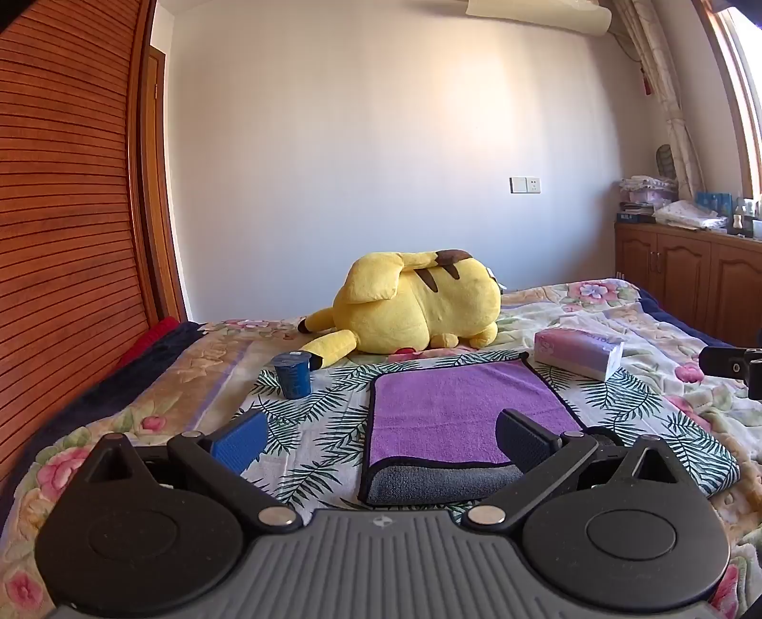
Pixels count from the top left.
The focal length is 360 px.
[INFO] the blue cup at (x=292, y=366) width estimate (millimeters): 55
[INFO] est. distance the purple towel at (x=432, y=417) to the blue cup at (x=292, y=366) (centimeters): 23.8
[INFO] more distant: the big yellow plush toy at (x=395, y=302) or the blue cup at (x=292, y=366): big yellow plush toy
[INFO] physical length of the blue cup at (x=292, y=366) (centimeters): 8.0
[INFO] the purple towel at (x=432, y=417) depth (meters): 0.484
